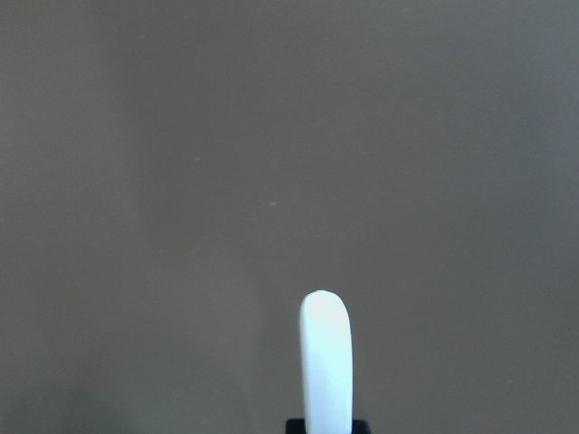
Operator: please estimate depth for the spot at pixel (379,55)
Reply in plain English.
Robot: Measured from the camera, the spot at pixel (379,55) is 23.3 cm away.
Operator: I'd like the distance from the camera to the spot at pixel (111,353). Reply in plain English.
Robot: The range from the camera to the spot at pixel (111,353) is 28.5 cm.
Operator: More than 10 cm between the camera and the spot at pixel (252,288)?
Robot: yes
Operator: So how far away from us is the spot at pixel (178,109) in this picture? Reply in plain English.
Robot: Looking through the camera, the spot at pixel (178,109) is about 26.4 cm away.
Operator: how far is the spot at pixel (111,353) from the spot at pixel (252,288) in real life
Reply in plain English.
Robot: Measured in 3D, the distance from the spot at pixel (252,288) to the spot at pixel (111,353) is 11.3 cm.
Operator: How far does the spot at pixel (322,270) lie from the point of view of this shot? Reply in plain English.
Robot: From the viewpoint of this photo, the spot at pixel (322,270) is 24.8 cm away.
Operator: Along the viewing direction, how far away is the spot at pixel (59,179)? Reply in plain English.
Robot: The z-distance from the camera to the spot at pixel (59,179) is 28.7 cm.
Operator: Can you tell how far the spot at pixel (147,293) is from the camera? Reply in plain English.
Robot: The spot at pixel (147,293) sits 27.6 cm from the camera.
